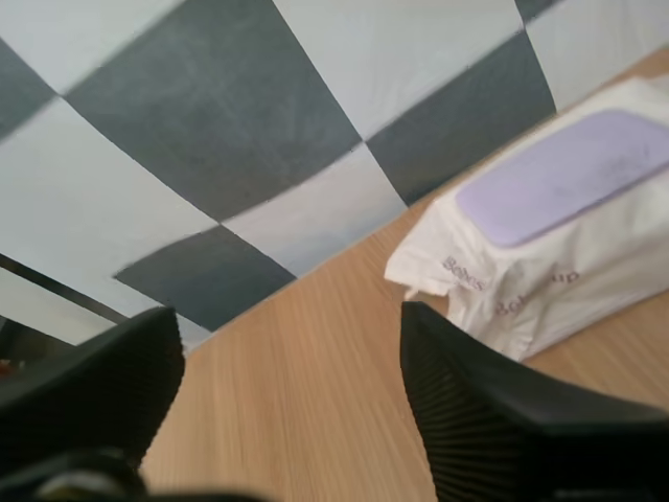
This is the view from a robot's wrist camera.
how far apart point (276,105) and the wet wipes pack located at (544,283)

About 0.229 meters

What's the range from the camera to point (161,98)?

About 0.294 meters

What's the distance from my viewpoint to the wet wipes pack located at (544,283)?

About 0.226 meters

